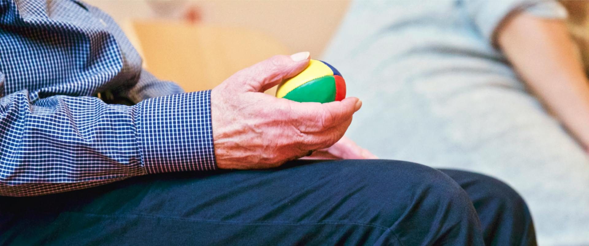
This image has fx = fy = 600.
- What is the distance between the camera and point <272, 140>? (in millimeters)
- Estimated at 741 mm.
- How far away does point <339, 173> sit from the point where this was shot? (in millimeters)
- 736 mm.
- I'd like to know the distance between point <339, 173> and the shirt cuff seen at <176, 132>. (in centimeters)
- It's about 20.6 cm.
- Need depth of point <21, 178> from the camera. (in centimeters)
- Roughly 69.4 cm from the viewpoint.
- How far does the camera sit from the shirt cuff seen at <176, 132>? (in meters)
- The shirt cuff seen at <176, 132> sits about 0.739 m away.
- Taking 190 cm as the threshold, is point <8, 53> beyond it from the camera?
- no
